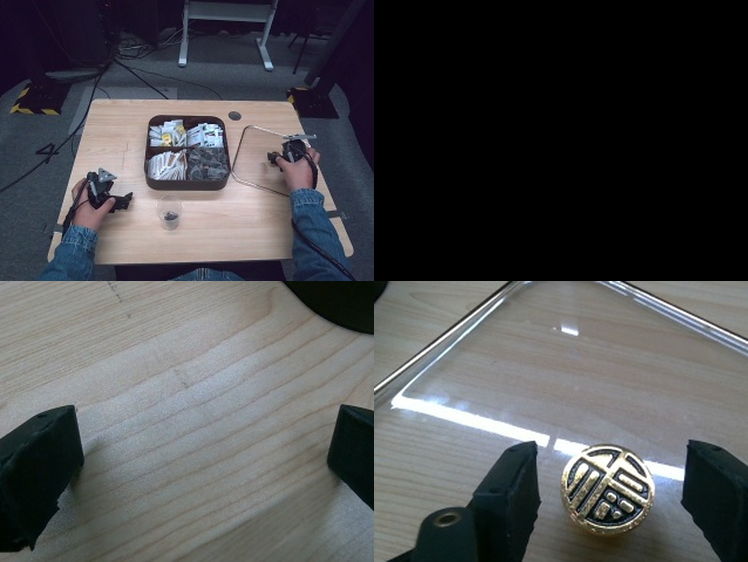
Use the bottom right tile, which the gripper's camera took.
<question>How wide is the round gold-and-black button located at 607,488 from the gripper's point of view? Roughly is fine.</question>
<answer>Probably around 3 cm.</answer>
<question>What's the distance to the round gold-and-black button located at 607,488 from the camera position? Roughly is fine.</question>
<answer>The round gold-and-black button located at 607,488 sits about 10 cm away.</answer>
